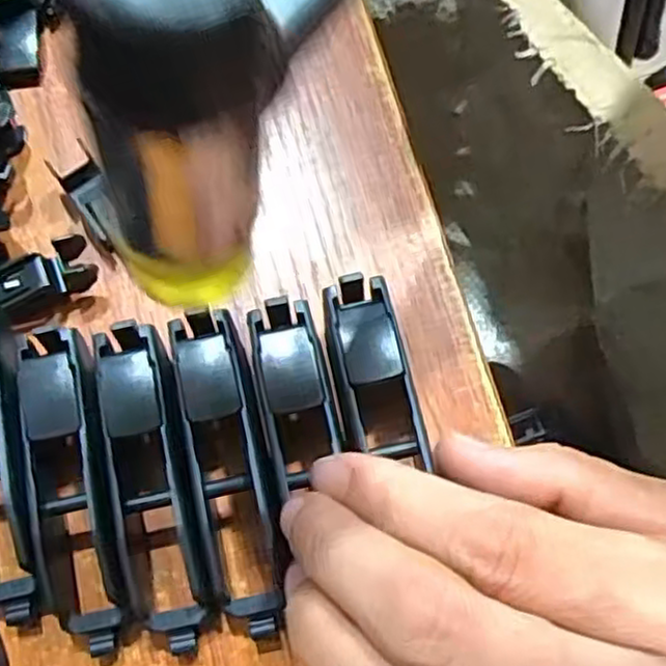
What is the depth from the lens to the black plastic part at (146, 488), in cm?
17.2
